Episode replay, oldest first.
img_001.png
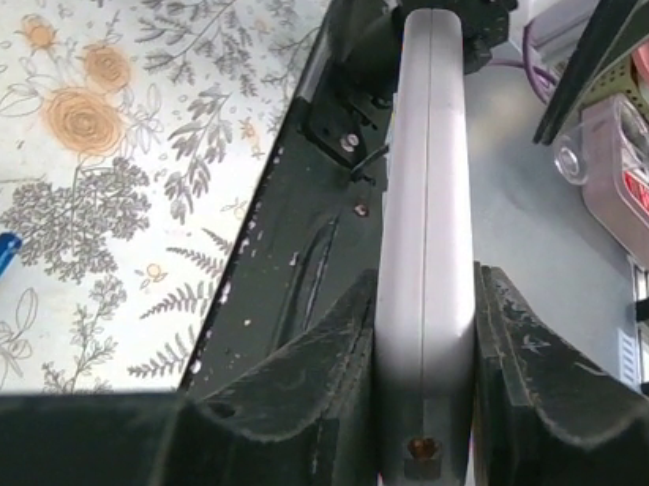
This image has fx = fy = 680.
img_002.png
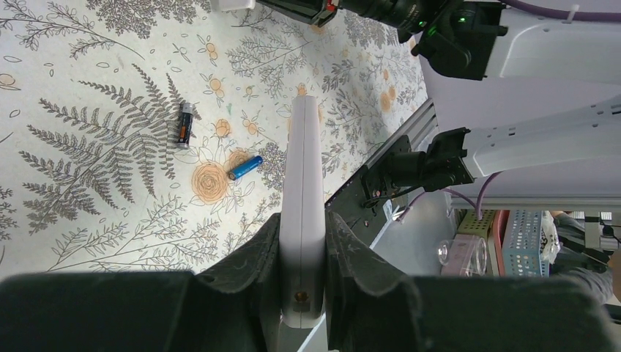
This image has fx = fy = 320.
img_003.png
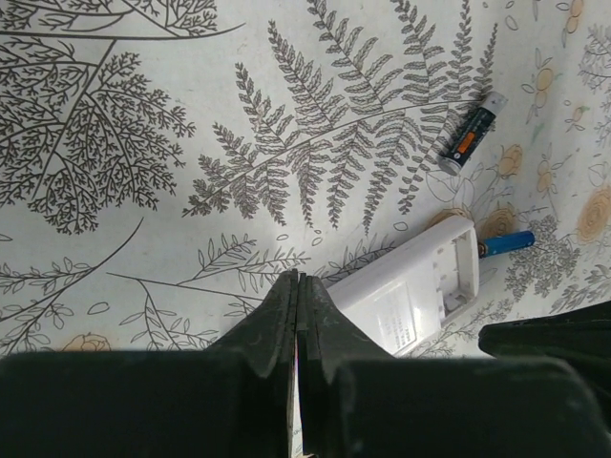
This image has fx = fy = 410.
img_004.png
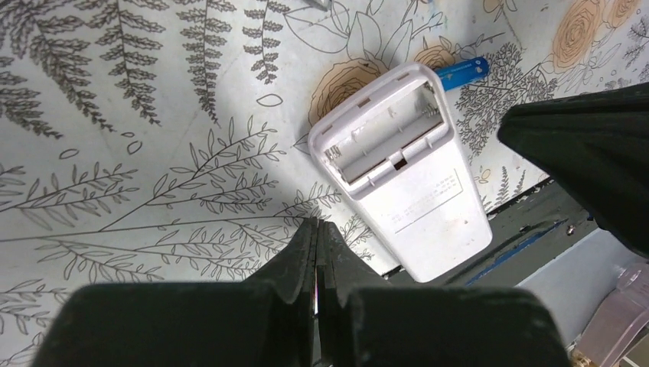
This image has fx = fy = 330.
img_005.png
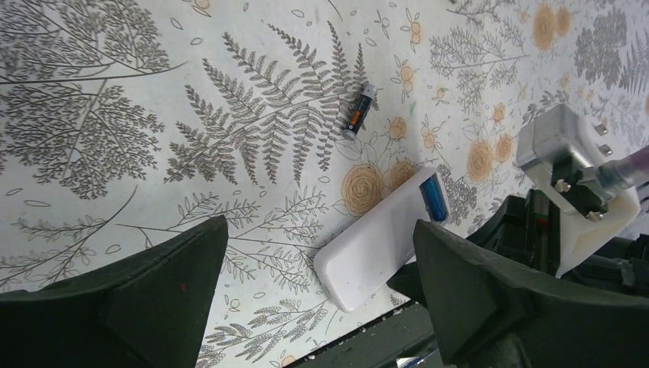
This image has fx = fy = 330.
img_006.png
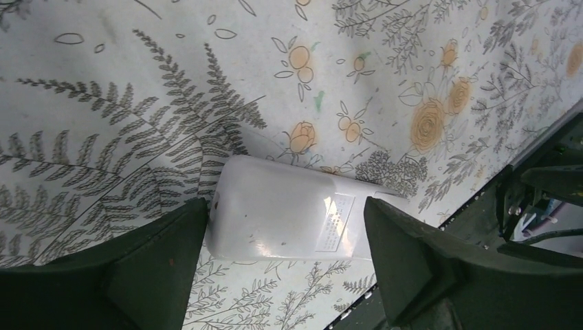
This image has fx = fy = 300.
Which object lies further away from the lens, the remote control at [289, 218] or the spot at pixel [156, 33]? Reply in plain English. The remote control at [289, 218], I'd say.
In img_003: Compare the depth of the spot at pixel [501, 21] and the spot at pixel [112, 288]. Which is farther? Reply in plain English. The spot at pixel [501, 21] is further away.
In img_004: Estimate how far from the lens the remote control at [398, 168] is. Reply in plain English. Around 137 millimetres.
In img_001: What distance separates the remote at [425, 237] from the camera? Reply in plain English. The remote at [425, 237] sits about 120 millimetres away.
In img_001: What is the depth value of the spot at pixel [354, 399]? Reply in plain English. That's 77 millimetres.
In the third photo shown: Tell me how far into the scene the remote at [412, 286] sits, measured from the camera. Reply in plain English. Maybe 189 millimetres.
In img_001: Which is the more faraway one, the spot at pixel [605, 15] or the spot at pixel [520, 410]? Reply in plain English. The spot at pixel [605, 15] lies farther out.
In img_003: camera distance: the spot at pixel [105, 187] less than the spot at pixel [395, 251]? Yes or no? yes
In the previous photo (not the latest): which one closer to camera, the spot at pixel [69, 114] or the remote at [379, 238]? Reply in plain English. The spot at pixel [69, 114].
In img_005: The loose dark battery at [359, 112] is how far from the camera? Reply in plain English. That's 231 millimetres.
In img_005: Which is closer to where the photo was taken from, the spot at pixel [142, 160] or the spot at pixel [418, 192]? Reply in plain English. The spot at pixel [142, 160] is closer to the camera.
